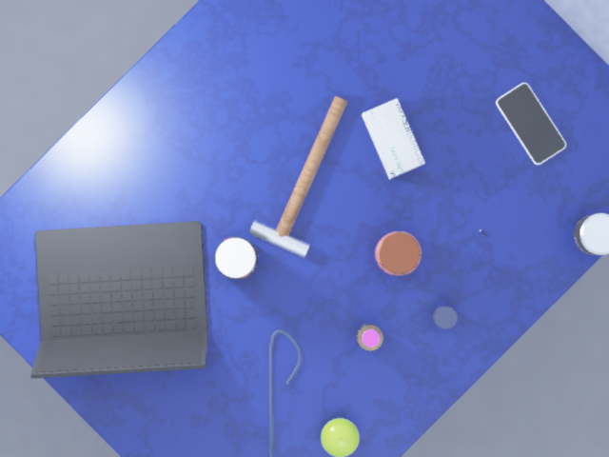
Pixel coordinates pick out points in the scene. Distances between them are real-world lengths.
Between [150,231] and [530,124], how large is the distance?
2.357 feet

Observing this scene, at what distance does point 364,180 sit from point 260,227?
0.210m

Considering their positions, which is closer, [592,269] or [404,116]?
[404,116]

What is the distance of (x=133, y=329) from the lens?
427.2cm

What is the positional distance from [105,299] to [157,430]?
0.258m

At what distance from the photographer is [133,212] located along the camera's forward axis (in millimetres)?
4288

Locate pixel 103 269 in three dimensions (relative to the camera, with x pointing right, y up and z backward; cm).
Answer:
(-36.6, -7.5, -427.4)

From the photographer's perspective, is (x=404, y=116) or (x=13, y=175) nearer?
(x=404, y=116)

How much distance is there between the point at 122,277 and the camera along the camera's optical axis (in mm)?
4273

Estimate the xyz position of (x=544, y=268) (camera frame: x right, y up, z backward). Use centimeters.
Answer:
(43.8, -7.4, -428.5)

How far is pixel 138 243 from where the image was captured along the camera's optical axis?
4.275 m

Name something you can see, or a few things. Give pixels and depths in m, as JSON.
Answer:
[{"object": "bottle", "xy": [369, 337], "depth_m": 4.161}]

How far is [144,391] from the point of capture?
14.049 ft

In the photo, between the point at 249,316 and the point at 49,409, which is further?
the point at 49,409

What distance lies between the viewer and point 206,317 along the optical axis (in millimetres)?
4273

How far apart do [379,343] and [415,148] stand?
356 mm

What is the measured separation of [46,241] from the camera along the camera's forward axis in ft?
14.025

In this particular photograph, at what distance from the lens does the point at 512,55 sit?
429.2cm
